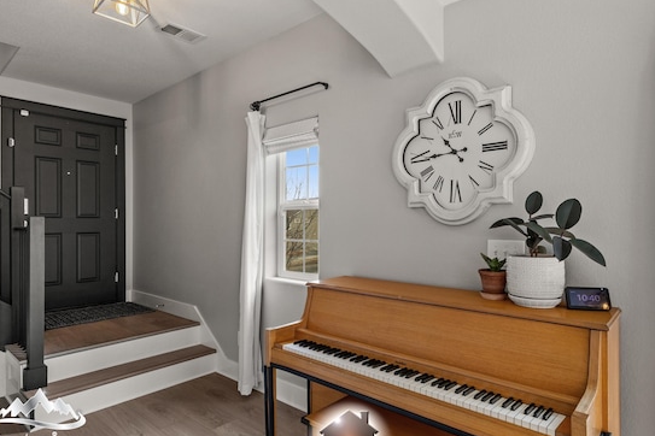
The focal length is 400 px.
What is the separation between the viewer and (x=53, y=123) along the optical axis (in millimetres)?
4321

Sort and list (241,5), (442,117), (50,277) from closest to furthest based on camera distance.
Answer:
(442,117)
(241,5)
(50,277)

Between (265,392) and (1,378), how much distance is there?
2.42 metres

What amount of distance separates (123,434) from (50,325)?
1715 mm

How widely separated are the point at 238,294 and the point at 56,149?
103 inches

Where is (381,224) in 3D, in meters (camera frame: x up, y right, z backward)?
(-0.04, 0.33, -2.42)

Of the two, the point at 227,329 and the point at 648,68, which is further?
the point at 227,329

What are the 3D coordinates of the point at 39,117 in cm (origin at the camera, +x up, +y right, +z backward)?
(101, -289, -423)

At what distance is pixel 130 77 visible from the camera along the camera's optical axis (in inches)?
157

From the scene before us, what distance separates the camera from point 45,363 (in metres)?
2.97

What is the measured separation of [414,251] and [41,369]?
2672mm

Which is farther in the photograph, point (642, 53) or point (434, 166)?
point (434, 166)

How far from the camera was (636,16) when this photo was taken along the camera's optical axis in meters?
1.59

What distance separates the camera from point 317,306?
2207 millimetres

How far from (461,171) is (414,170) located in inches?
10.9

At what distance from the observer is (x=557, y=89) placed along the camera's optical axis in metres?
1.78

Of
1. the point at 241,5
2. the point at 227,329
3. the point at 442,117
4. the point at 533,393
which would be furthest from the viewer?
the point at 227,329

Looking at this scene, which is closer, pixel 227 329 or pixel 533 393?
pixel 533 393

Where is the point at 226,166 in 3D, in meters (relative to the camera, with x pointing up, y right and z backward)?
(0.44, -0.88, -3.57)

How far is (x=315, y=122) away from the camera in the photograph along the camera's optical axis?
280 cm

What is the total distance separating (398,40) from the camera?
6.98 feet

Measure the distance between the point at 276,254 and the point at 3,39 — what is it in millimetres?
2627

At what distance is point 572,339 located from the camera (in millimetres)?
1367
